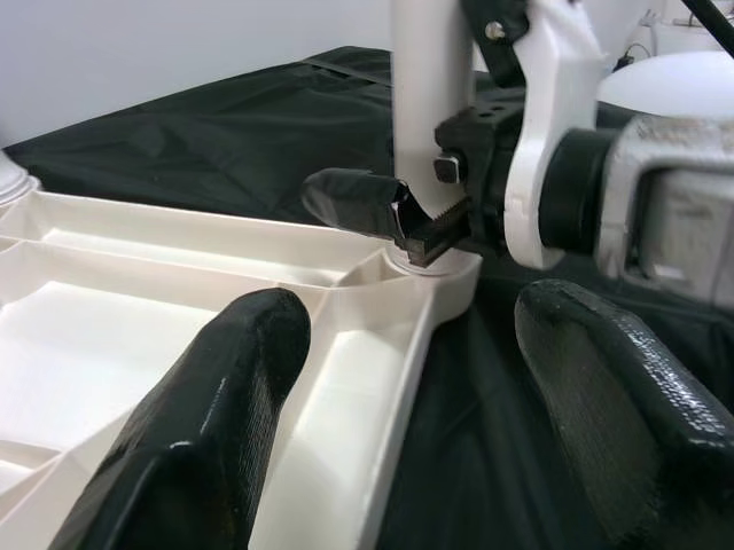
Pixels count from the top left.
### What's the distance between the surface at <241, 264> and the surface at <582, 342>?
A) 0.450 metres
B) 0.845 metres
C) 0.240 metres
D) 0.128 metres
C

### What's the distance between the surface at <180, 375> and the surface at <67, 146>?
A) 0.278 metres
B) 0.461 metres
B

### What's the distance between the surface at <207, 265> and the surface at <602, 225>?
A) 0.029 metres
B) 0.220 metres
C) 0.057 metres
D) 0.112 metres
B

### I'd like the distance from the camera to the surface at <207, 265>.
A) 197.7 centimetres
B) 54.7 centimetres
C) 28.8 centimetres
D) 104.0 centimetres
C

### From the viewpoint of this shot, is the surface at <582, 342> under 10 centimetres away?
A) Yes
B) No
A

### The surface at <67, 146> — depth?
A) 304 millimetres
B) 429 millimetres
B

